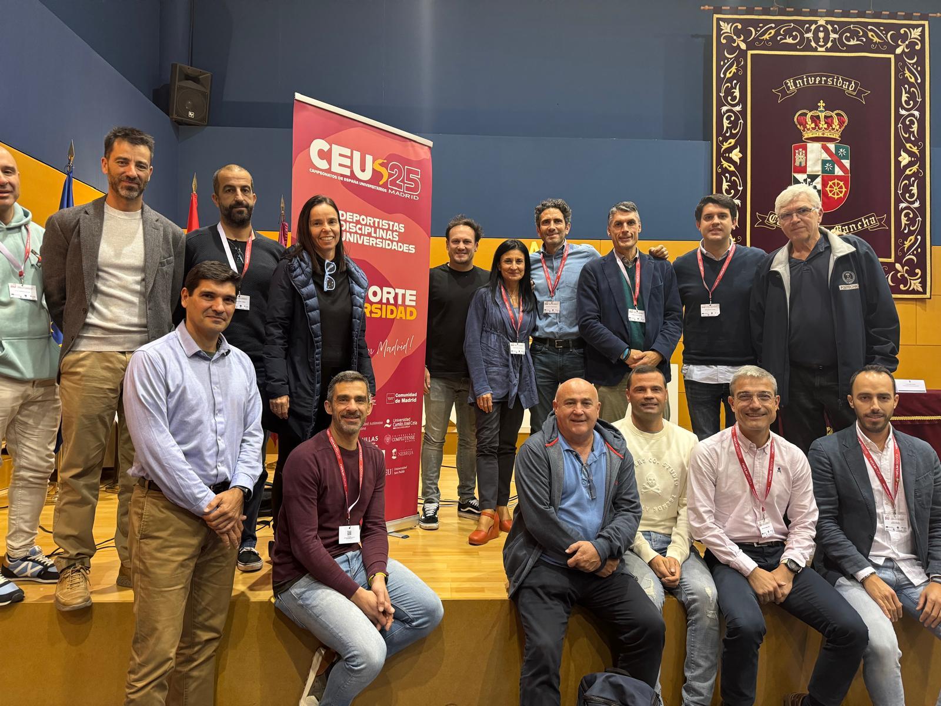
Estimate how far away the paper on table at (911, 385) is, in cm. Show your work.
Endpoints: (895, 385), (926, 386)
Physical span ≈ 17.9 cm
Span in the image = √((926 - 895)² + (386 - 385)²) = 31 px
Focal length ≈ 700 px
Distance from the camera = focal length × physical span / span in the image = 700 × 17.9 / 31 = 404.2 cm
